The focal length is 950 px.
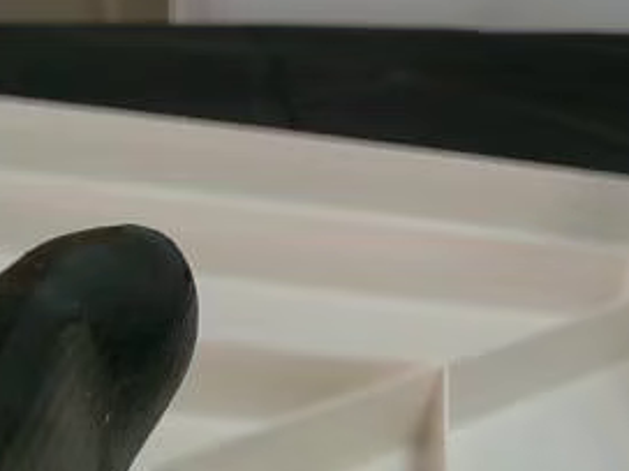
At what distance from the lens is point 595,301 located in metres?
0.339

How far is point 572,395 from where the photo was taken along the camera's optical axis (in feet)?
0.969

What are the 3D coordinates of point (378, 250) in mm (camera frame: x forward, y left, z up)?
(340, -24, -6)

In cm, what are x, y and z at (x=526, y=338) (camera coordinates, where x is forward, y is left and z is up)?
(29.4, -6.7, -3.3)

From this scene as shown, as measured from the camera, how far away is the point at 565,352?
0.301 m

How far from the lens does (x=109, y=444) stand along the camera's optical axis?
3.22 inches

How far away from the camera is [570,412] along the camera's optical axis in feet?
0.951

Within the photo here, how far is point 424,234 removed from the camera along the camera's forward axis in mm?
340

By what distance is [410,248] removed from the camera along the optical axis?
0.340m

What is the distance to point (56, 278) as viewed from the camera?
80 mm

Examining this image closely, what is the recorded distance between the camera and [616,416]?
29.0 centimetres
